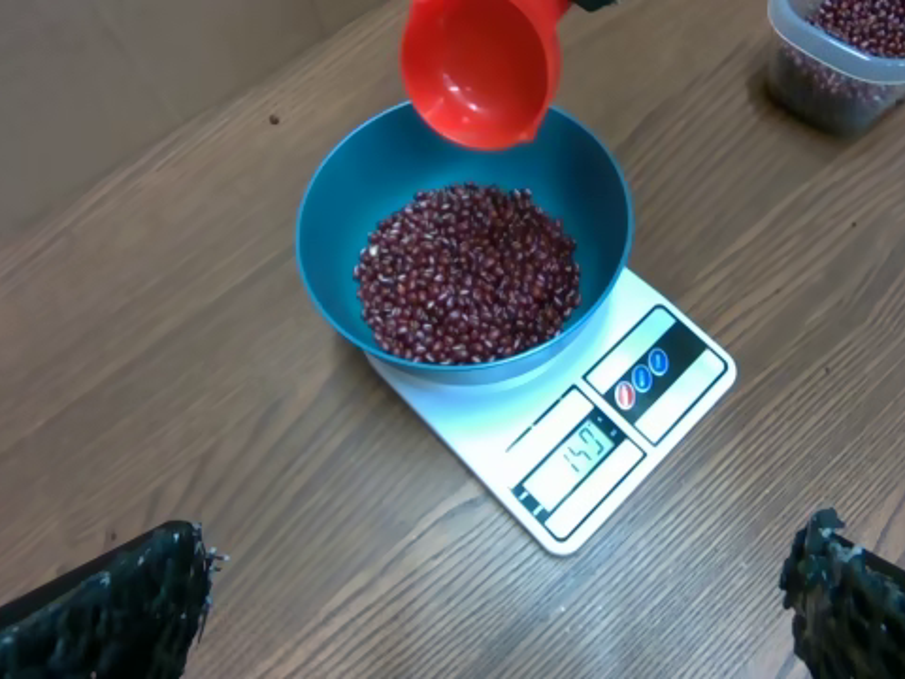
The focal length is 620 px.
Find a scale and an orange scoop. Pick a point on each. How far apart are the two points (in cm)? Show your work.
Scale: pixel (564, 432), depth ≈ 33.6 cm
Orange scoop: pixel (479, 44), depth ≈ 23.7 cm
Difference in the image plane ≈ 17.1 cm
Depth difference = 33.6 - 23.7 = 9.9 cm
Straight-line distance = √(difference in the image plane² + depth difference²) = √(17.1² + 9.9²) = 19.8 cm
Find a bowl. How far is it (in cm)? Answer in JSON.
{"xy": [393, 161], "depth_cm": 35.3}
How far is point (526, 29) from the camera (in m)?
0.223
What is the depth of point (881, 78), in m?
0.370
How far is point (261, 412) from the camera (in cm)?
37.3
